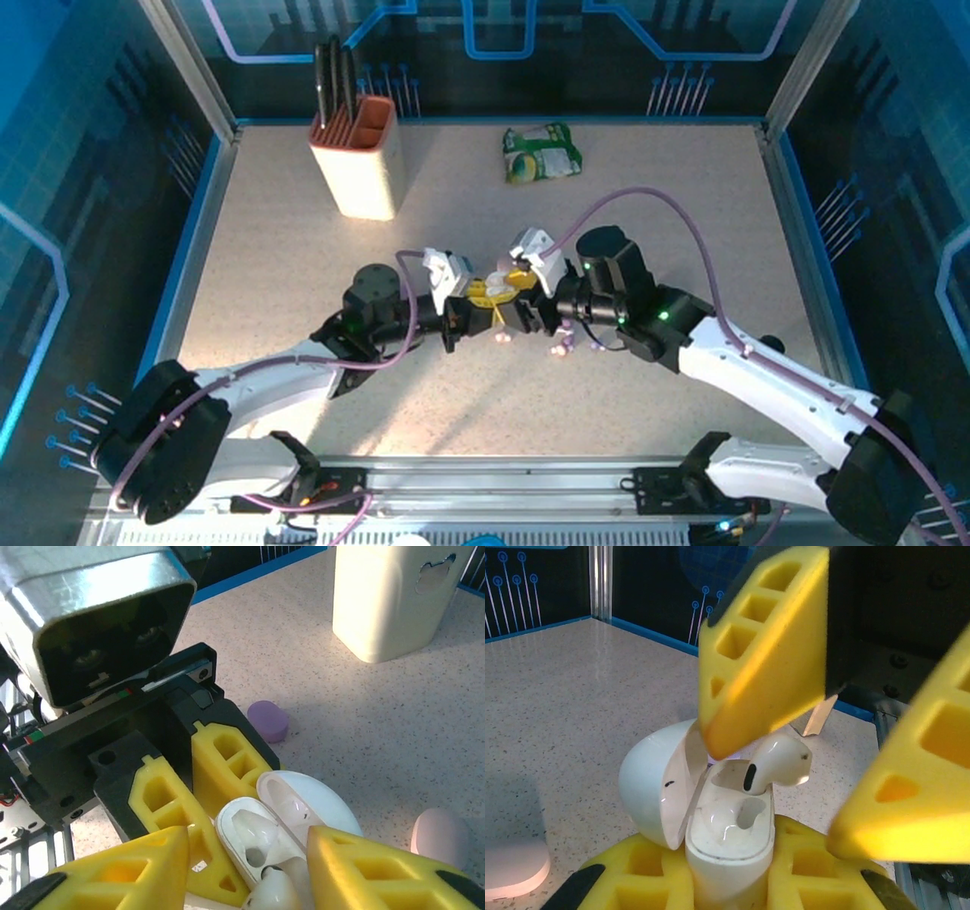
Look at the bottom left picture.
**Question:** Sideways distance, fingertips to the pale pink stub at (439, 837)? No need to be exact.
**Answer:** Right 171 mm.

**Question:** Which way should I jog the tool to line it up with the lilac stub at (266, 720), left or right?
**Answer:** Right.

**Question:** Advance the TCP 200 mm along its approach direction: would it remain short of the pale pink stub at (439, 837)? Yes or no?
**Answer:** No.

